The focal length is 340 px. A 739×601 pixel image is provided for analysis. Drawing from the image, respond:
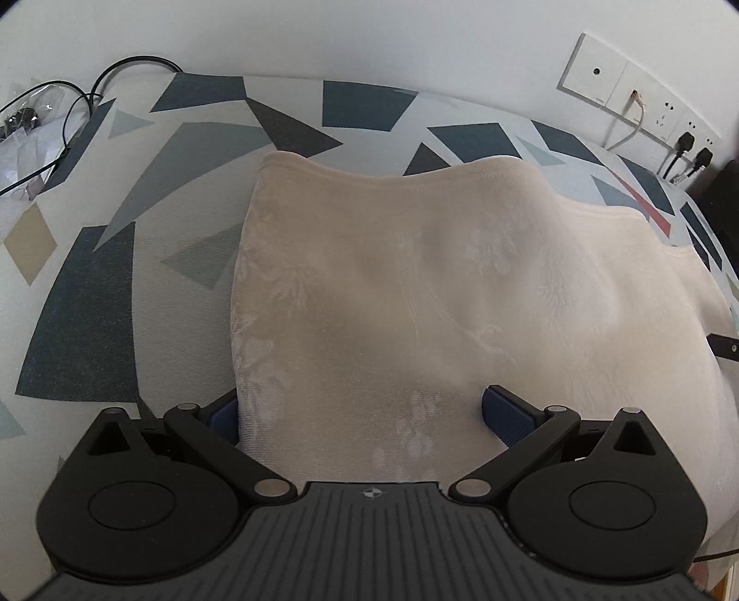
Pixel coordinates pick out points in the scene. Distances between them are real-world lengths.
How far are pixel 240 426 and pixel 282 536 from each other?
8.9 cm

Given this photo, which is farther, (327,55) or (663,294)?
(327,55)

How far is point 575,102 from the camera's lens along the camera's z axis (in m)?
0.363

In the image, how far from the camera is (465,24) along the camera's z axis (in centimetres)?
28.8

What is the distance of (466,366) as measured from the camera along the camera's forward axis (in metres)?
0.166

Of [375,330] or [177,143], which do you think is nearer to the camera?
[375,330]

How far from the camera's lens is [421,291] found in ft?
0.604

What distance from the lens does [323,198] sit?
0.682ft

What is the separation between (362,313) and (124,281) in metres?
0.154

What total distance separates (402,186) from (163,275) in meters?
0.165

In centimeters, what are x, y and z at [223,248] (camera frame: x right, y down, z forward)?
(-9.3, -3.7, 20.1)

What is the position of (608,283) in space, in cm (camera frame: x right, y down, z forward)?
(16.5, -1.7, 19.9)

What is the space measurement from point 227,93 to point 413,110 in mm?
208

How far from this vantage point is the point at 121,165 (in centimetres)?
23.3

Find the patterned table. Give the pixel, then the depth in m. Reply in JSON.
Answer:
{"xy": [83, 323], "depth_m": 0.160}

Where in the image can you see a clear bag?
(41, 120)

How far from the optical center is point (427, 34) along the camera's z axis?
30.2 centimetres

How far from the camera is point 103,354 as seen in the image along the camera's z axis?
154 mm

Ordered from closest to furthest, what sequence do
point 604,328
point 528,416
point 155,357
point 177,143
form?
point 528,416 < point 155,357 < point 604,328 < point 177,143
